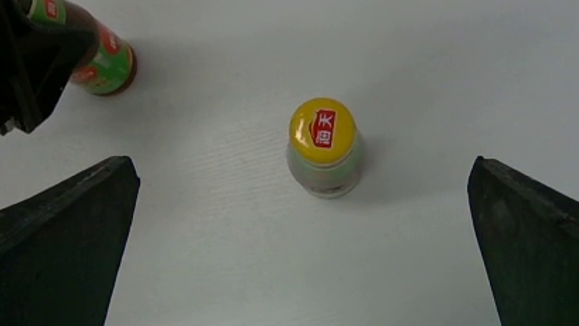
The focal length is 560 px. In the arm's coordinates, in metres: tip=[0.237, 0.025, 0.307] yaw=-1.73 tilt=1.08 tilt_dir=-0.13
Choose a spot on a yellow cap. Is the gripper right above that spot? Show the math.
Yellow cap: at (323, 126)
Going straight down, the gripper lands at: (325, 197)
Error right in the image ≈ 0.003 m
Error up in the image ≈ 0.029 m
Image right, in the arm's axes = (cos(yaw), sin(yaw)) = (cos(-1.73), sin(-1.73)) = (-0.159, -0.987)
Image up, in the arm's axes = (-sin(yaw), cos(yaw)) = (0.987, -0.159)
Move = error right × image right + error up × image up = 0.003 × (-0.159, -0.987) + 0.029 × (0.987, -0.159) = (0.028, -0.008) m
New position = tip + move = (0.237, 0.025) + (0.028, -0.008) = (0.265, 0.017) m
Distance to move = √(0.028² + (-0.008)²) = 0.029 m
Lined up (within 0.02 m)? 0.029 ≥ 0.02, so no
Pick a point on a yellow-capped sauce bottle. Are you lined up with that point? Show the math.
Yellow-capped sauce bottle: at (106, 70)
Going straight down, the gripper lands at: (325, 197)
Error right in the image ≈ -0.171 m
Error up in the image ≈ 0.097 m
Image right, in the arm's axes = (cos(yaw), sin(yaw)) = (cos(-1.73), sin(-1.73)) = (-0.159, -0.987)
Image up, in the arm's axes = (-sin(yaw), cos(yaw)) = (0.987, -0.159)
Move = error right × image right + error up × image up = -0.171 × (-0.159, -0.987) + 0.097 × (0.987, -0.159) = (0.123, 0.153) m
New position = tip + move = (0.237, 0.025) + (0.123, 0.153) = (0.360, 0.178) m
Distance to move = √(0.123² + 0.153²) = 0.196 m
Lined up (within 0.02 m)? 0.196 ≥ 0.02, so no
